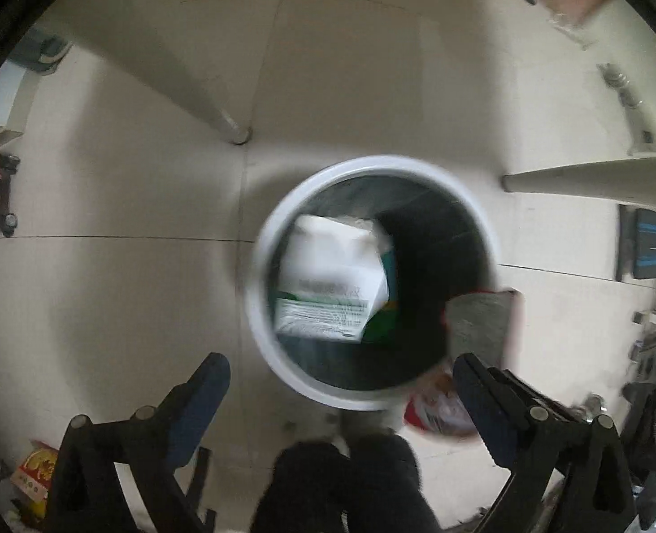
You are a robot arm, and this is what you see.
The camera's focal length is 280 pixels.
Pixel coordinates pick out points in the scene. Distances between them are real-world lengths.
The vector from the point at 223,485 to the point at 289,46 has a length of 106.5cm.
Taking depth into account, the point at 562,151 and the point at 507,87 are 26.2cm apart.
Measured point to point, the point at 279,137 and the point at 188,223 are 23.0cm apart.
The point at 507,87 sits 47.0cm from the camera.
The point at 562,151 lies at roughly 52.6cm from the camera.
